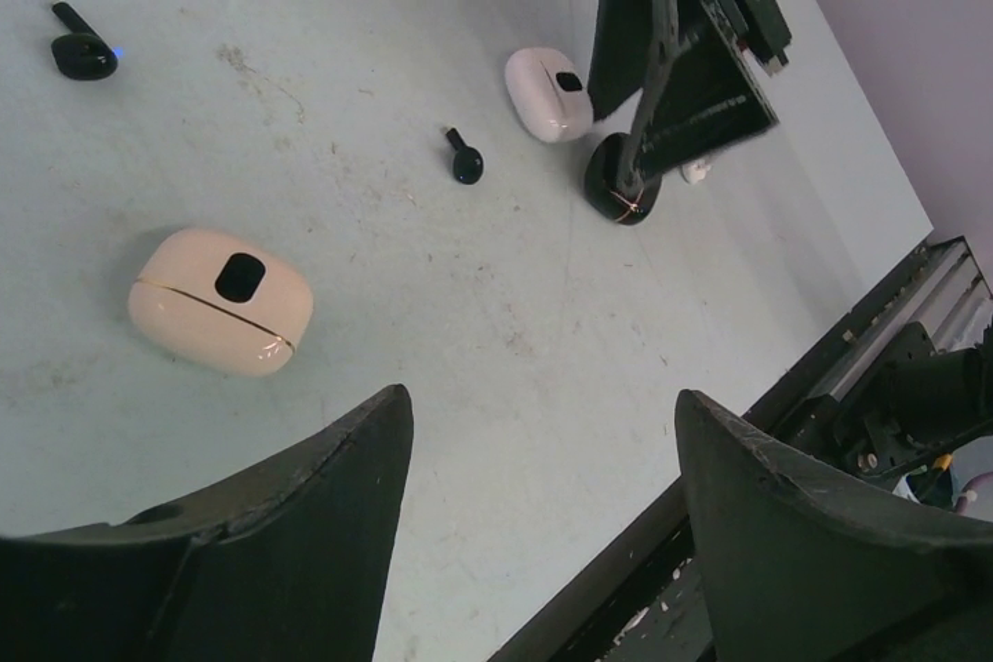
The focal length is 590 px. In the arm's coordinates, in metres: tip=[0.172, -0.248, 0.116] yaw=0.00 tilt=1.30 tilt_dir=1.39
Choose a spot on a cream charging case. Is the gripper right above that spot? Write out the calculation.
Cream charging case: pixel (221, 302)
Where the gripper would land: (388, 460)
Error right in the picture ≈ -0.070 m
Error up in the picture ≈ 0.042 m
Picture right, in the arm's axes = (cos(yaw), sin(yaw)) = (cos(0.00), sin(0.00)) = (1.000, 0.000)
Picture up, in the arm's axes = (-sin(yaw), cos(yaw)) = (0.000, 1.000)
Move = error right × picture right + error up × picture up = -0.070 × (1.000, 0.000) + 0.042 × (0.000, 1.000) = (-0.070, 0.042) m
Goal = tip + move = (0.172, -0.248) + (-0.070, 0.042) = (0.102, -0.206) m
Length of the move = √((-0.070)² + 0.042²) = 0.082 m
Lined up (within 0.02 m)? 0.082 ≥ 0.02, so no
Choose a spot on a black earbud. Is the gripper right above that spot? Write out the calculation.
Black earbud: pixel (83, 55)
Where the gripper would land: (388, 460)
Error right in the picture ≈ -0.127 m
Error up in the picture ≈ 0.129 m
Picture right, in the arm's axes = (cos(yaw), sin(yaw)) = (cos(0.00), sin(0.00)) = (1.000, 0.000)
Picture up, in the arm's axes = (-sin(yaw), cos(yaw)) = (0.000, 1.000)
Move = error right × picture right + error up × picture up = -0.127 × (1.000, 0.000) + 0.129 × (0.000, 1.000) = (-0.127, 0.129) m
Goal = tip + move = (0.172, -0.248) + (-0.127, 0.129) = (0.045, -0.119) m
Length of the move = √((-0.127)² + 0.129²) = 0.181 m
Lined up (within 0.02 m)? 0.181 ≥ 0.02, so no
